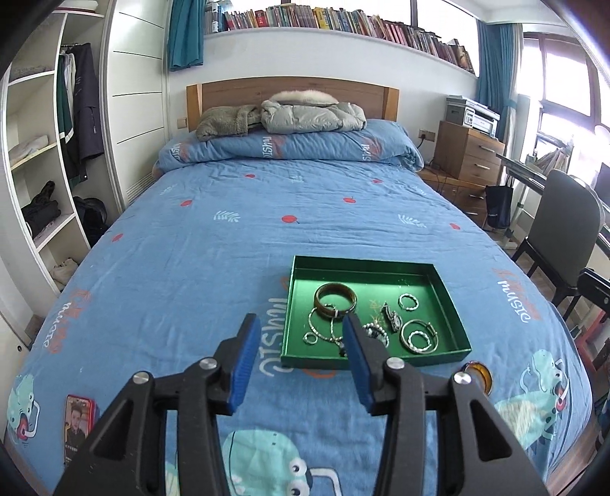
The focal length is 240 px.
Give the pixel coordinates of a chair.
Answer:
(561, 233)

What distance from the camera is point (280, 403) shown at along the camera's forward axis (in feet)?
0.849

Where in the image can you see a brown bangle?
(336, 300)

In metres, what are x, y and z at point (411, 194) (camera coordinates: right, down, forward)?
(0.458, -0.260, 0.878)

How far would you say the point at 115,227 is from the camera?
2.074ft

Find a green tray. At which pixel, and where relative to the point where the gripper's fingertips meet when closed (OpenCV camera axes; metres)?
(454, 317), offset (0.270, 0.071, 0.211)

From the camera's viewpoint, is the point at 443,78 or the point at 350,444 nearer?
the point at 350,444

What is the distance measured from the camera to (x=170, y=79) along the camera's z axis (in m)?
1.181

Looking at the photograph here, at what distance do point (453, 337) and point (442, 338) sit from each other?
2.5 cm

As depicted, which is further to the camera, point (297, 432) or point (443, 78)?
point (443, 78)

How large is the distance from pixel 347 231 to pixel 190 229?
42.3 centimetres

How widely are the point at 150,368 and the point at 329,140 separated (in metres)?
1.238

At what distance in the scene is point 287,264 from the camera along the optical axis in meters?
0.478

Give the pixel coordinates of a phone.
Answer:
(78, 425)

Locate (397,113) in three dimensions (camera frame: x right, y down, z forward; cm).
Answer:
(71.7, -108.6, 141.9)

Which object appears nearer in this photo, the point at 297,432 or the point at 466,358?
the point at 297,432

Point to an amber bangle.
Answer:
(479, 376)

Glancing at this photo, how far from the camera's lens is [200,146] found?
107.5 centimetres

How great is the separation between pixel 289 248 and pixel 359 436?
0.402 meters

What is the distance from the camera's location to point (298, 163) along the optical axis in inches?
44.16

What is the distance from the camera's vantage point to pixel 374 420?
0.781 ft

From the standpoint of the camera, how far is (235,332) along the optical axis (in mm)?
343

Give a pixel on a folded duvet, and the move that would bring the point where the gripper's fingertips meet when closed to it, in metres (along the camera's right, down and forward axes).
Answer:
(290, 147), offset (-0.060, -0.605, 0.995)
